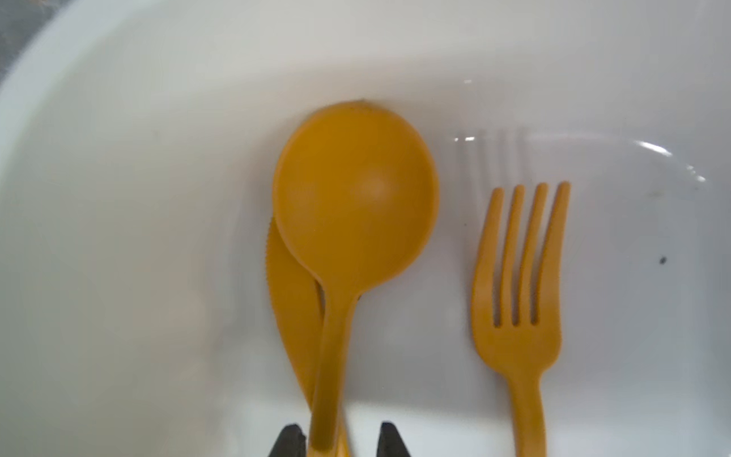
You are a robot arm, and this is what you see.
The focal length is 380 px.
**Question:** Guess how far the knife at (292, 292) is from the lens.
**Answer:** Approximately 0.102m.

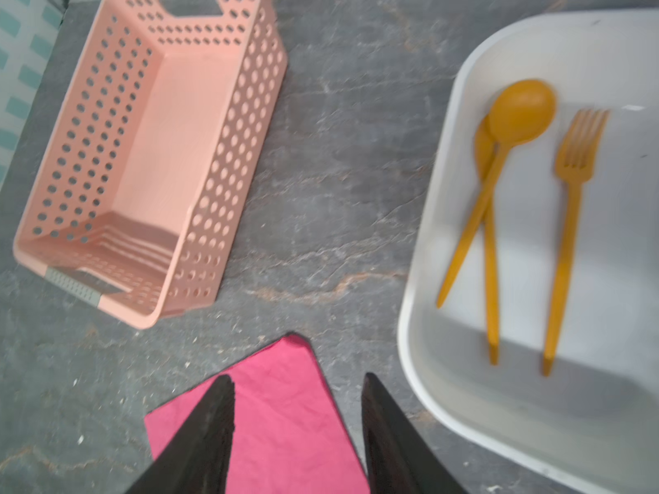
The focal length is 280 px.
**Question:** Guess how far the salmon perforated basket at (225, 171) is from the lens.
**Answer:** Approximately 0.238m.

